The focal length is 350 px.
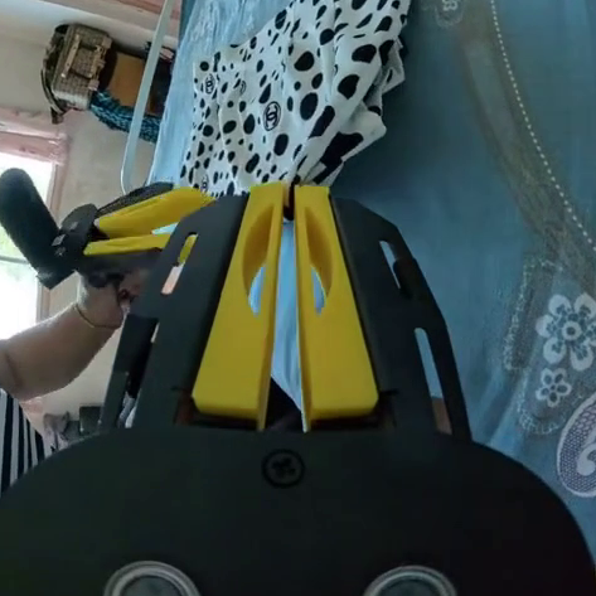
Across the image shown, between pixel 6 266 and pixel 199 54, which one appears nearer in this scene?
pixel 199 54

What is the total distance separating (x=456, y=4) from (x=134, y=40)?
269.0 cm

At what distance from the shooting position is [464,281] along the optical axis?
220mm

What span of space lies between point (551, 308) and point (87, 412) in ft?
15.080

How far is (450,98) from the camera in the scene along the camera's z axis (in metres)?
0.216

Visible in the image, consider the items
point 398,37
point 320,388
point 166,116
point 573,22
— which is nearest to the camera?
point 320,388

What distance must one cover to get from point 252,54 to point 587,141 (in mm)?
519

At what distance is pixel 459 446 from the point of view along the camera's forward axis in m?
0.057

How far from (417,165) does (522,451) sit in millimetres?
209

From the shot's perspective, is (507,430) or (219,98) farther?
(219,98)

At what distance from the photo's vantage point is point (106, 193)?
2987mm

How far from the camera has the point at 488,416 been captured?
0.202m

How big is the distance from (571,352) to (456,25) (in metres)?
0.241

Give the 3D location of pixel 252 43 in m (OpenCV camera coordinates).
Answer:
(-0.076, -0.416, 0.477)

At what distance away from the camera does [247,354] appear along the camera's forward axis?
73mm

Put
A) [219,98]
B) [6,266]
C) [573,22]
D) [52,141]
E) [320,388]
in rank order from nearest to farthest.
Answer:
[320,388]
[573,22]
[219,98]
[52,141]
[6,266]

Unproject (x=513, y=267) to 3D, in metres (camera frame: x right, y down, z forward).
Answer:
(0.129, -0.011, 0.191)

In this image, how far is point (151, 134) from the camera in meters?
2.620

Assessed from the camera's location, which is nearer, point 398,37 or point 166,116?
point 398,37

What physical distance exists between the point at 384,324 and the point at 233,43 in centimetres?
72.9

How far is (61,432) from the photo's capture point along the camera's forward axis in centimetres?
349.9

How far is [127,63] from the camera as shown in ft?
6.715

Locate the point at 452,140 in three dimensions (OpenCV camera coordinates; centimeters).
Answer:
(11.2, -10.6, 21.9)
